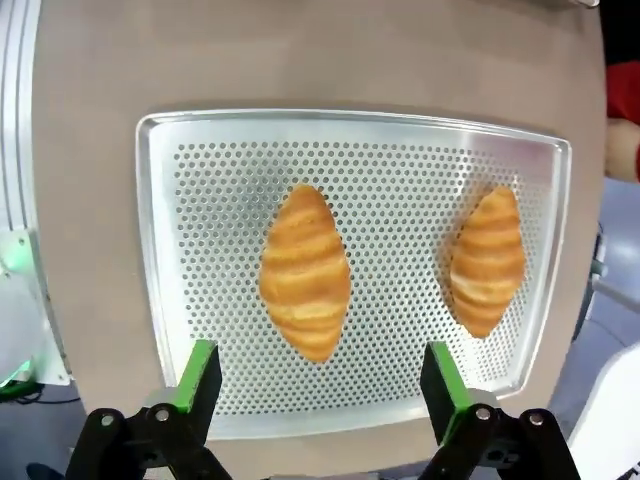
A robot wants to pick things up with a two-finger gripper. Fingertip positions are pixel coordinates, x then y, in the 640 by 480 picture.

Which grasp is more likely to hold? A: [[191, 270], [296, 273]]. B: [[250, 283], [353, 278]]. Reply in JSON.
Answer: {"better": "B", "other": "finger_hits_object"}

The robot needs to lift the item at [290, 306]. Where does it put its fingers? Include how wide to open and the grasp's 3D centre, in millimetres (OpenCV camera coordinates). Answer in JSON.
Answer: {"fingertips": [[245, 282], [357, 276]], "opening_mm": 90, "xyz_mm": [-15, 26, 283]}

